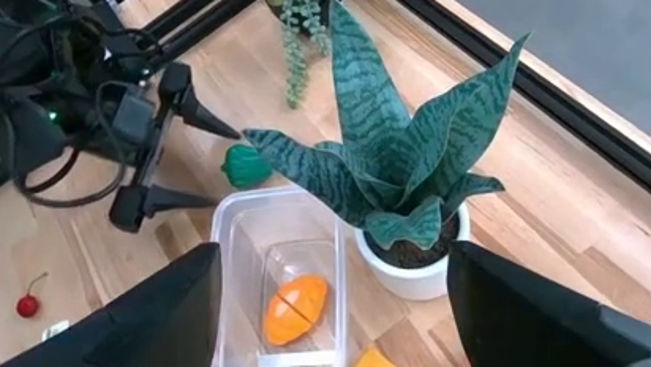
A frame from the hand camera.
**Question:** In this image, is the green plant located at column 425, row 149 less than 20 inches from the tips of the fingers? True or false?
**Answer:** true

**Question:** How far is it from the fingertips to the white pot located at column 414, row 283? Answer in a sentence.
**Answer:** From the fingertips, the distance to the white pot located at column 414, row 283 comes to 13.3 inches.

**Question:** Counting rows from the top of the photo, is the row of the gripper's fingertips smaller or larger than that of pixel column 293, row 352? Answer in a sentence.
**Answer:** The row number is smaller for the gripper's fingertips.

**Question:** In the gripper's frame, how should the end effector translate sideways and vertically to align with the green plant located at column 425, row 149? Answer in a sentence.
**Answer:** The alignment correction needed for the green plant located at column 425, row 149 in the gripper's own frame is 3.0 inches right and 1.8 inches down.

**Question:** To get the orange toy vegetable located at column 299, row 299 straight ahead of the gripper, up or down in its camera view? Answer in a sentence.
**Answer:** Aiming the end effector at the orange toy vegetable located at column 299, row 299 requires, in the camera image, a move down.

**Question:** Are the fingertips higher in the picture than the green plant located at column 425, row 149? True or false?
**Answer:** False.

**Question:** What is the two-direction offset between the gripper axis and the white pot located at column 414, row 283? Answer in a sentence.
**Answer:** To center the white pot located at column 414, row 283 on the tool axis, the gripper moves 3.5 inches right and 7.0 inches down.

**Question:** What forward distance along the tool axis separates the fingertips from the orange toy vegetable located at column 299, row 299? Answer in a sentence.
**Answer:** Along the tool axis, the orange toy vegetable located at column 299, row 299 sits beyond the tool tip by 12.1 inches.

